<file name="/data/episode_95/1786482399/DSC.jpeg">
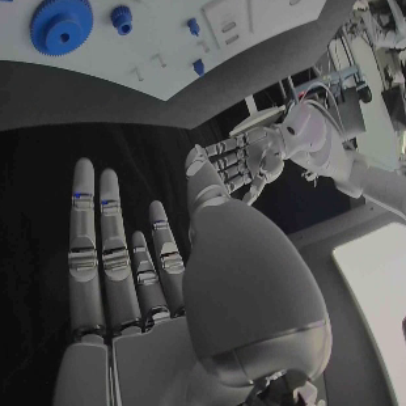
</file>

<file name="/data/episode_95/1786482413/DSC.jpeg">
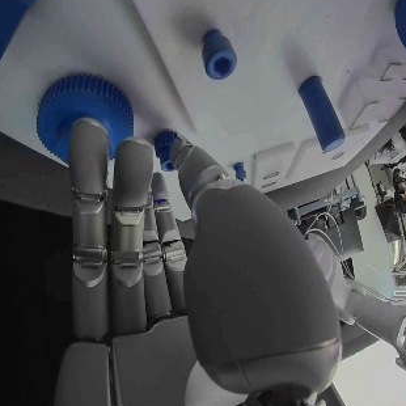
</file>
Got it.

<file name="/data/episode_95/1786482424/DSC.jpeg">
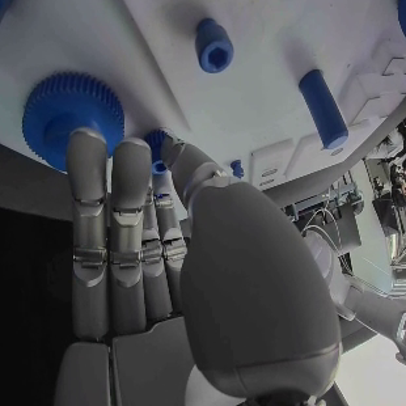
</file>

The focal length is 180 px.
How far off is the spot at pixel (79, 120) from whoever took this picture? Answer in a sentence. The camera's distance to the spot at pixel (79, 120) comes out to 3 inches.
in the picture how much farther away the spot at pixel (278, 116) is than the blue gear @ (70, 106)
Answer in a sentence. Subtracting the depth of the blue gear @ (70, 106) from that of the spot at pixel (278, 116) gives 2 inches.
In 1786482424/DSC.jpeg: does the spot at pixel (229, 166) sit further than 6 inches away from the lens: yes
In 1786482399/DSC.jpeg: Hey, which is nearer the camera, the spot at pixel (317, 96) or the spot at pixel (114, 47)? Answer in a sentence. Of the two, the spot at pixel (317, 96) and the spot at pixel (114, 47), the one nearest the camera is the spot at pixel (114, 47).
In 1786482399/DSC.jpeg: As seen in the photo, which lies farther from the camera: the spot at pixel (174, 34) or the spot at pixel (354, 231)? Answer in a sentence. Of the spot at pixel (174, 34) and the spot at pixel (354, 231), the camera is farther from the spot at pixel (354, 231).
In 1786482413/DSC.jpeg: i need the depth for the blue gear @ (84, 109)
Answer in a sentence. The distance between the lens and the blue gear @ (84, 109) is 3 inches.
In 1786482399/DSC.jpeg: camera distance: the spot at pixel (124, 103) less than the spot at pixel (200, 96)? yes
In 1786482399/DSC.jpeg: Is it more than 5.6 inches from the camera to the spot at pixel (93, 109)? yes
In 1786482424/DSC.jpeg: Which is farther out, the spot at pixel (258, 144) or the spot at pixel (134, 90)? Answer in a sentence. Checking the spot at pixel (258, 144) against the spot at pixel (134, 90), the farther from the camera turns out to be the spot at pixel (258, 144).
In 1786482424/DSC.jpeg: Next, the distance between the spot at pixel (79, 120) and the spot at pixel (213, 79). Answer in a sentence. The spot at pixel (79, 120) and the spot at pixel (213, 79) sit about 3 inches from each other.
